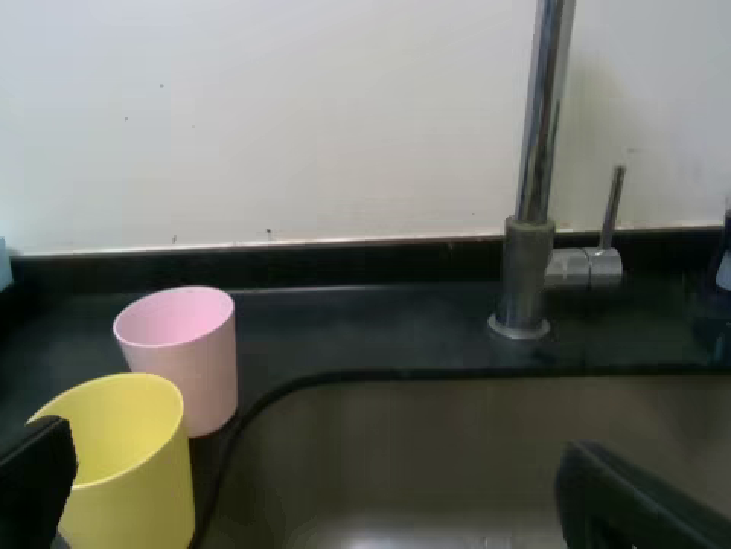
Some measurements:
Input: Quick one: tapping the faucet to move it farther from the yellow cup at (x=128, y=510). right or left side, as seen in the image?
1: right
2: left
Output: 2
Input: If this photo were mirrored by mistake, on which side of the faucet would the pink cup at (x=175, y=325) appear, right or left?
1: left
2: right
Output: 2
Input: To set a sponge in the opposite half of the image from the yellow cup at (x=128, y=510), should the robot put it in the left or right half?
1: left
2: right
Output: 2
